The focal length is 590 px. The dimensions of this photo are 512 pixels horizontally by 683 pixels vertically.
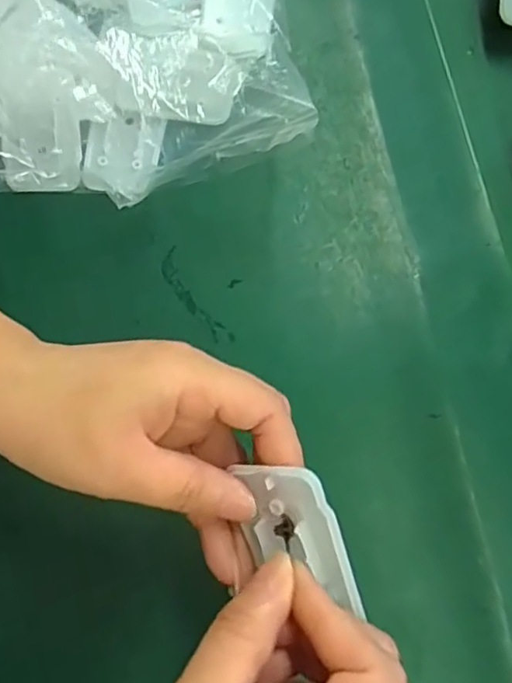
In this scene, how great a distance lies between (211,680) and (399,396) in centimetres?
16.7

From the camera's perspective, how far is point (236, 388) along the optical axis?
217 mm

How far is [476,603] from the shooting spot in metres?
0.302

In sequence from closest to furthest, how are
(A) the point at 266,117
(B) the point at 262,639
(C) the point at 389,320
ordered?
(B) the point at 262,639 → (A) the point at 266,117 → (C) the point at 389,320

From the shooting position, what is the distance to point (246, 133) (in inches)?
10.83

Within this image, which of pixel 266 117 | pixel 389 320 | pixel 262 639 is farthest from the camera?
pixel 389 320

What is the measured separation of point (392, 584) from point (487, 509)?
0.060 metres

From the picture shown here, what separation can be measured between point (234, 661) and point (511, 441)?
18.6 cm

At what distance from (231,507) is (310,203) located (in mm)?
177

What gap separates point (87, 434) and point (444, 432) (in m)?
0.190

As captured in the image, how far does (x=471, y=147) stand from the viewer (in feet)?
1.125

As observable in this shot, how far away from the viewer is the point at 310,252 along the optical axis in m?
0.324

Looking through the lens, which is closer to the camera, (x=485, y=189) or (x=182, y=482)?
(x=182, y=482)

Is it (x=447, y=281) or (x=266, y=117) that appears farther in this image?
(x=447, y=281)

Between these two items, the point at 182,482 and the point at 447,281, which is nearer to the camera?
the point at 182,482

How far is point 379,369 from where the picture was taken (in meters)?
0.317

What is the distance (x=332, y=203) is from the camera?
0.329m

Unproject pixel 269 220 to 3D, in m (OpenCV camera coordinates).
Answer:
(0.006, -0.071, 0.326)

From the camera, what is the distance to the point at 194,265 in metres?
0.327

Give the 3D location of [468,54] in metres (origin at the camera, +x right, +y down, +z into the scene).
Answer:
(0.130, -0.178, 0.351)

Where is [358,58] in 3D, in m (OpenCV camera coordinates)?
(0.061, -0.173, 0.341)

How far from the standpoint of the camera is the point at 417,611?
0.306 metres

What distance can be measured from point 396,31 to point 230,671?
343 mm
